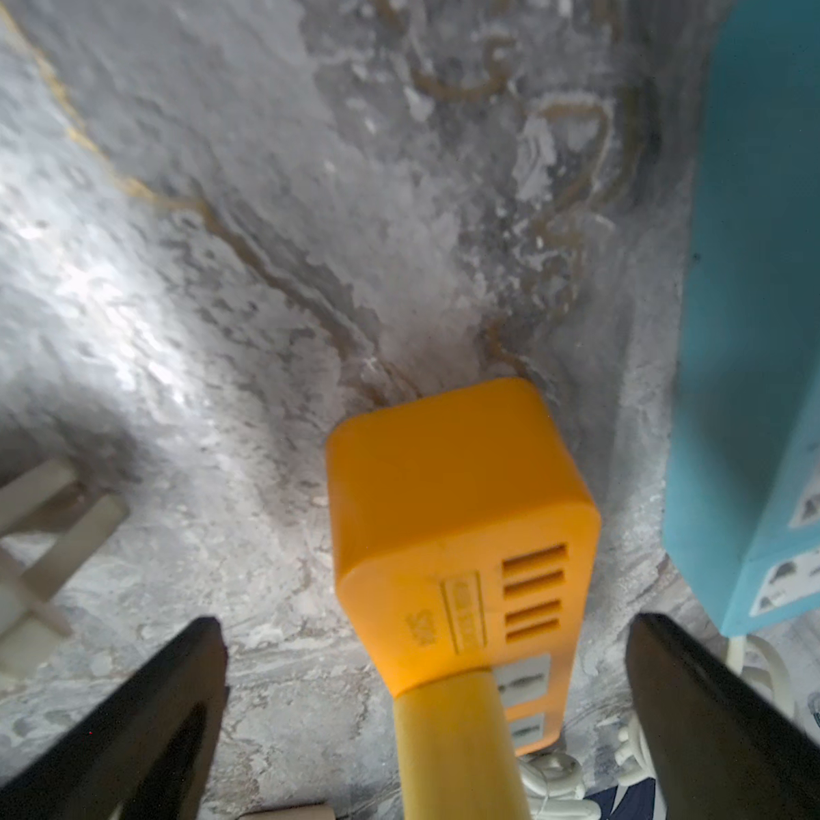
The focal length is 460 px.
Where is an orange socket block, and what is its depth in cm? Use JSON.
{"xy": [467, 522], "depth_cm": 7.5}
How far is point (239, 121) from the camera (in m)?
0.062
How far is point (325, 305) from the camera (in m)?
0.081
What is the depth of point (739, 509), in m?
0.105
